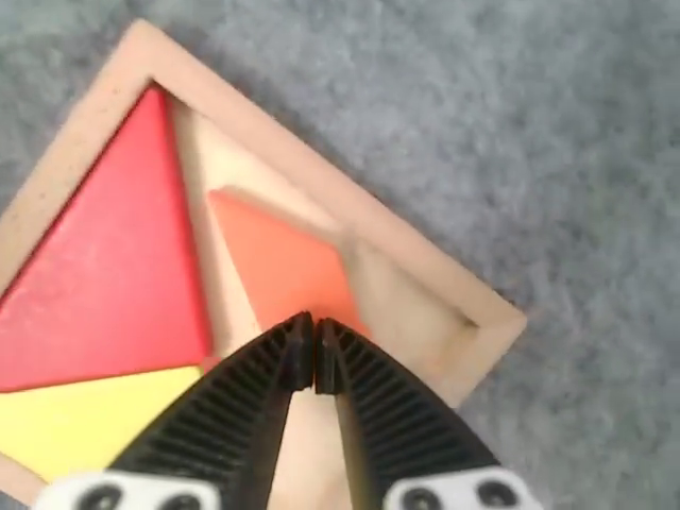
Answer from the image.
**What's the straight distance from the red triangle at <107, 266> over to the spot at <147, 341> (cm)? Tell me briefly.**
Best guess: 2.1cm.

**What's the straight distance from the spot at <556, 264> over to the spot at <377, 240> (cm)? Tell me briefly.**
Best guess: 5.3cm.

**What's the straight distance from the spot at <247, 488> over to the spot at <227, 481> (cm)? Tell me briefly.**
Best guess: 0.6cm.

